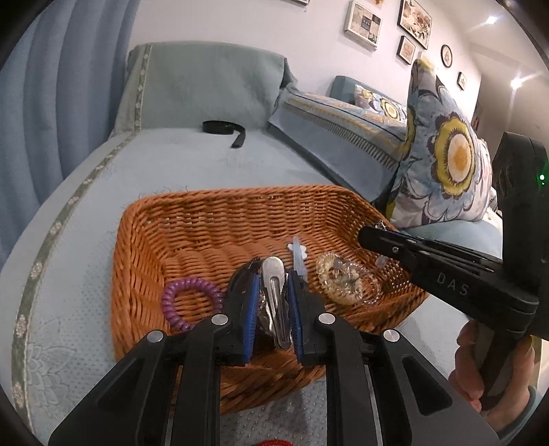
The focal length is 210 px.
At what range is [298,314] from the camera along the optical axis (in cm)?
8.4

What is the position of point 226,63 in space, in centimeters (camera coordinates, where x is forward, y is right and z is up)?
(75.4, -22.5, 76.5)

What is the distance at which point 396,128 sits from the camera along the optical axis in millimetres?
448

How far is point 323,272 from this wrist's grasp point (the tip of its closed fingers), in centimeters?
8.3

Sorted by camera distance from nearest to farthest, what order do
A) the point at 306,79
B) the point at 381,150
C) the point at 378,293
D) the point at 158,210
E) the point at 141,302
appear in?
1. the point at 141,302
2. the point at 158,210
3. the point at 378,293
4. the point at 381,150
5. the point at 306,79

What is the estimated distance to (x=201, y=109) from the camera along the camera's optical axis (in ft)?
2.659

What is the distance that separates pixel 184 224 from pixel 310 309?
0.169 m

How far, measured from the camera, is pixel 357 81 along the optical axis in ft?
3.437

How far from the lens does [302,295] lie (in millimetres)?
97

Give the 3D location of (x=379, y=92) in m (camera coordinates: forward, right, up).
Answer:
(1.094, 0.716, 0.915)

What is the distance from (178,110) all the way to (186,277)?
88.9 cm

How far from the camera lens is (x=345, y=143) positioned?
55.0 cm

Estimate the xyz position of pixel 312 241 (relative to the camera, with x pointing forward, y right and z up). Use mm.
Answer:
(270, 49, -18)

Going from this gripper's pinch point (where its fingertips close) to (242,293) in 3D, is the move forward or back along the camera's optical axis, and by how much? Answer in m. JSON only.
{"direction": "back", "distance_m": 0.030}

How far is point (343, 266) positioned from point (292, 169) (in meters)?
0.379

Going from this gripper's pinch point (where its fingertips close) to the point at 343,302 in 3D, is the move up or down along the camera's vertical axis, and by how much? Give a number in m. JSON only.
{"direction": "down", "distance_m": 0.037}

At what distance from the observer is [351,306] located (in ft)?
0.609

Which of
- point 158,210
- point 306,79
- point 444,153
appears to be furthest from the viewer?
point 306,79

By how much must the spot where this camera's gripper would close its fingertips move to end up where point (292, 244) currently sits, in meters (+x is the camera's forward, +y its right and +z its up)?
(0.111, 0.022, 0.015)

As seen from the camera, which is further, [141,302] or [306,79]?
[306,79]

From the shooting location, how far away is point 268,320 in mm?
113

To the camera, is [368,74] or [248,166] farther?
[368,74]

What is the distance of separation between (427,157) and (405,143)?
0.215 feet

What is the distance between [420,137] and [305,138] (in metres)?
0.453

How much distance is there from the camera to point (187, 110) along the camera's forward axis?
78.7 cm

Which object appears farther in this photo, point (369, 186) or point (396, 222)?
point (369, 186)

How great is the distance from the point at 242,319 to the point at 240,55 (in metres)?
1.105
